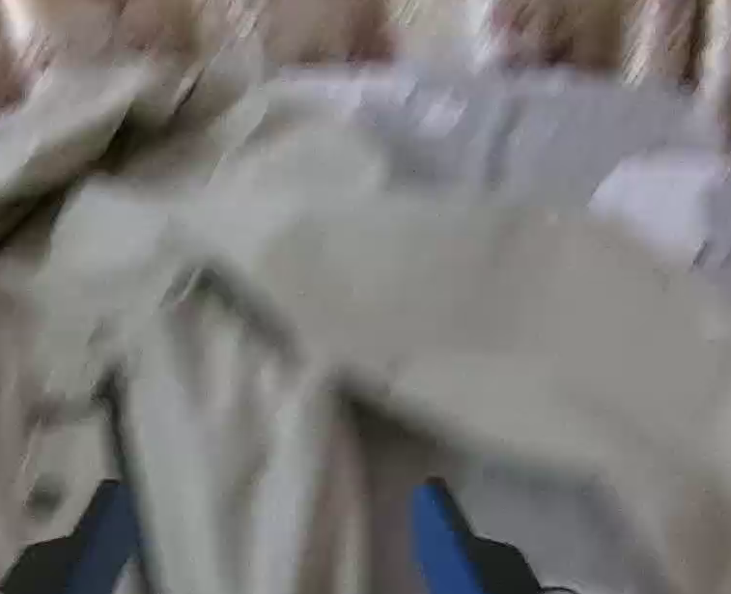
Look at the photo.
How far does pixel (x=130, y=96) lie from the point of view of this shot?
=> I'd estimate 16 in.
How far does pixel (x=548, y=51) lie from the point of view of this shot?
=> I'd estimate 24 in.
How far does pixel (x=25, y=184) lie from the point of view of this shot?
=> I'd estimate 14 in.
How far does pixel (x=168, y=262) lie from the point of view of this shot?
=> I'd estimate 12 in.
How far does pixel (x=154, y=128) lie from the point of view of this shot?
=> I'd estimate 17 in.
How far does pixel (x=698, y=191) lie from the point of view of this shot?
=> I'd estimate 16 in.
